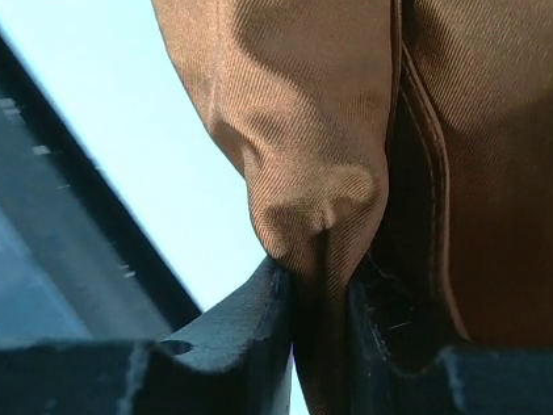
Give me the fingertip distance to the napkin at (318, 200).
42 mm
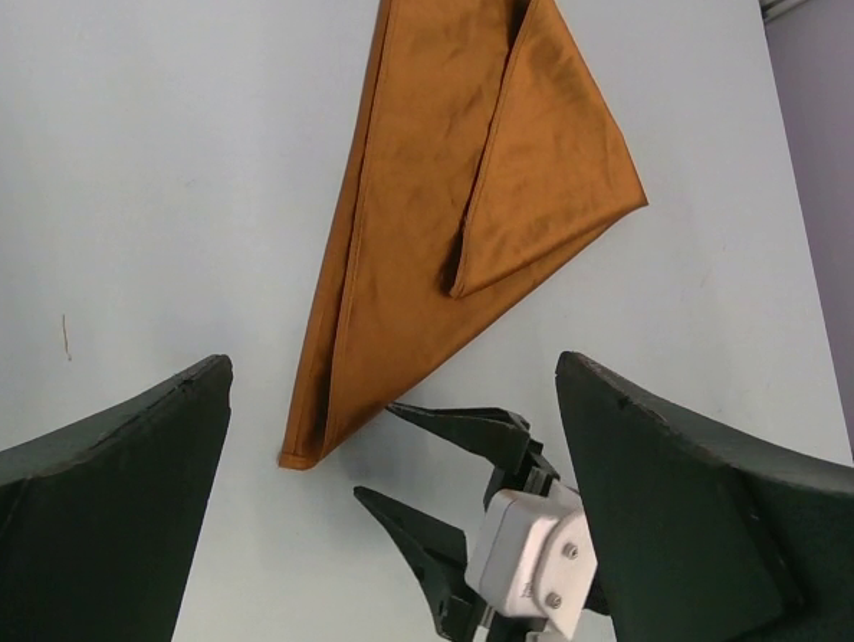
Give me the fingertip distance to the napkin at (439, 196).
311 mm
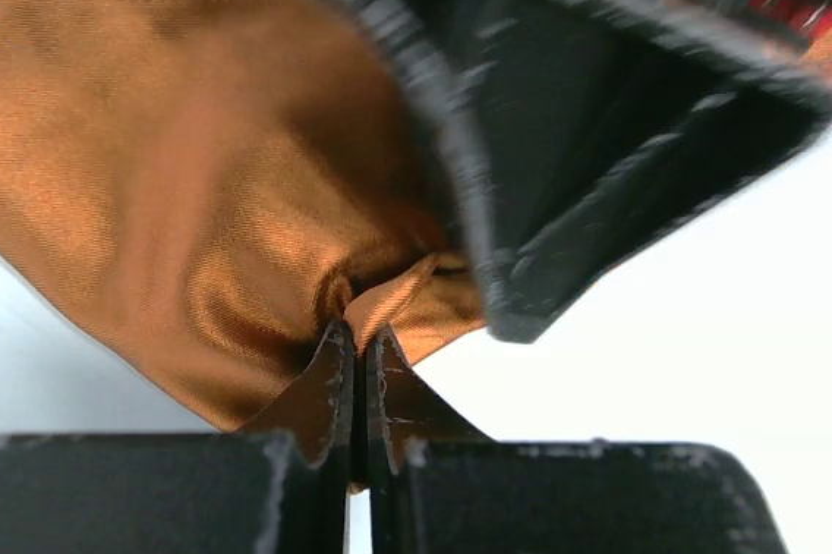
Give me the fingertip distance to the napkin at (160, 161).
69 mm
